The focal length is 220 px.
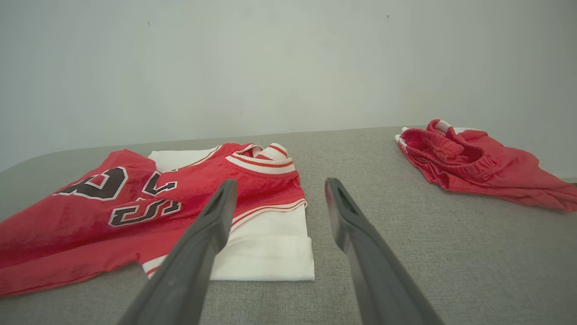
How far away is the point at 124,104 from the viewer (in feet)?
2.097

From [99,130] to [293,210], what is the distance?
76.9 cm

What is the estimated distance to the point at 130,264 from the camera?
213 mm

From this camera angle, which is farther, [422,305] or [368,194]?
[368,194]

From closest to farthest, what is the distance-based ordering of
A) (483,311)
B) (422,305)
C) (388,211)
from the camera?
(422,305)
(483,311)
(388,211)

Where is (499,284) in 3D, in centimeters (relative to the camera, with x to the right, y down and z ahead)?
(17.3, 8.6, 17.2)

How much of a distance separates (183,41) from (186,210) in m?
0.513

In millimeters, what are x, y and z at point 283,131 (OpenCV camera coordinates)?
(-14, -142, 655)

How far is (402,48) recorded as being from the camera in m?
0.528

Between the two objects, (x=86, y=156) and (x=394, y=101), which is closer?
(x=86, y=156)

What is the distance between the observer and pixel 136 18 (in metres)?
0.526

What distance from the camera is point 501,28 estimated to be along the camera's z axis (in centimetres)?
49.0

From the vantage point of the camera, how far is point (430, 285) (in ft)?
0.579

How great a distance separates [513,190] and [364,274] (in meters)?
0.285

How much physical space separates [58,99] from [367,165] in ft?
2.936

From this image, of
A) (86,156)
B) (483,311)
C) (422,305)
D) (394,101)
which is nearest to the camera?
(422,305)

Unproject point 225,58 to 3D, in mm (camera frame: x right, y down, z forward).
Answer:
(-161, -308, 564)

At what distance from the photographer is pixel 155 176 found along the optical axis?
0.248 metres

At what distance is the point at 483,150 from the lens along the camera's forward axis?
0.241m

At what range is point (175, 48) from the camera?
1.829 ft

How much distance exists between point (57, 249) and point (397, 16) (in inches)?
28.25

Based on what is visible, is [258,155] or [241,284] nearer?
[241,284]

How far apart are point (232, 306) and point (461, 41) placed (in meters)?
0.717
